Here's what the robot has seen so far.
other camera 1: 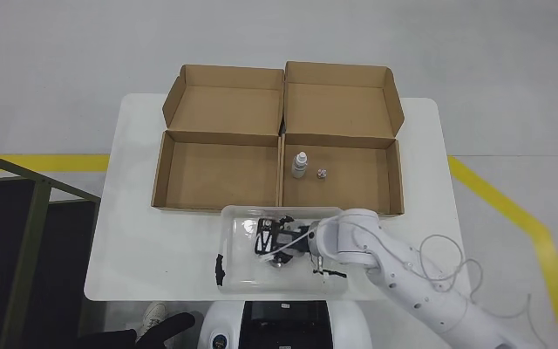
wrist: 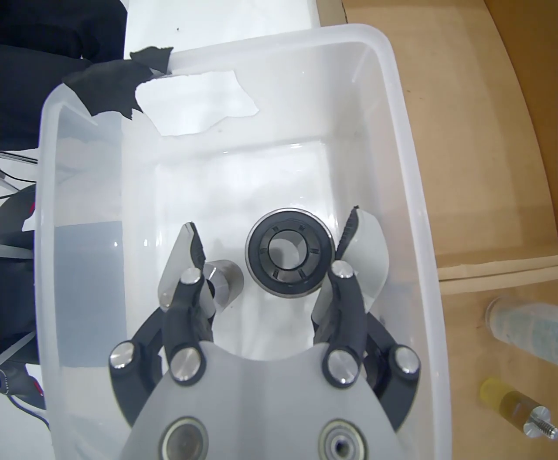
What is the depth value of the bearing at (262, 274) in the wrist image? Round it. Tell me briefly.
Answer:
12 centimeters, roughly.
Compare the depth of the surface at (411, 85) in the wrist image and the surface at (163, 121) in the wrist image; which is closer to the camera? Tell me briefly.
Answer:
That would be the surface at (163, 121) in the wrist image.
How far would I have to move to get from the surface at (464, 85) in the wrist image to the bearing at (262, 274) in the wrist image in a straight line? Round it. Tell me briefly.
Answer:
Approximately 27 centimeters.
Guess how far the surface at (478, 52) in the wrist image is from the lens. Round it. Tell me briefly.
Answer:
About 19 centimeters.
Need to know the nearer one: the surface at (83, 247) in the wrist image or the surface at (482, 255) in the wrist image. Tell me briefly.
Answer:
Going with the surface at (83, 247) in the wrist image.
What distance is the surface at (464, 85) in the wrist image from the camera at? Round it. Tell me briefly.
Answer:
19 centimeters or so.
